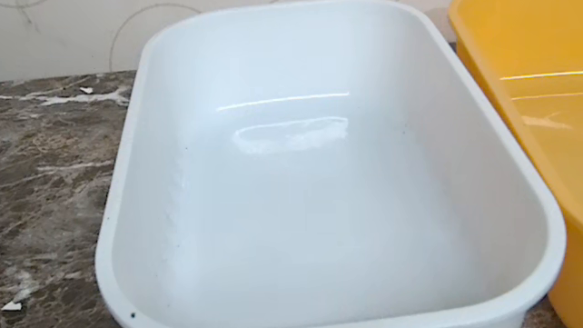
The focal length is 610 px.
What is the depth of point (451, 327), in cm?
18.0
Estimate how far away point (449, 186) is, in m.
0.31
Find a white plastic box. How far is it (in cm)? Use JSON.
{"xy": [329, 249], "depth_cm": 30.1}
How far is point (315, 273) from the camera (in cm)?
29.0
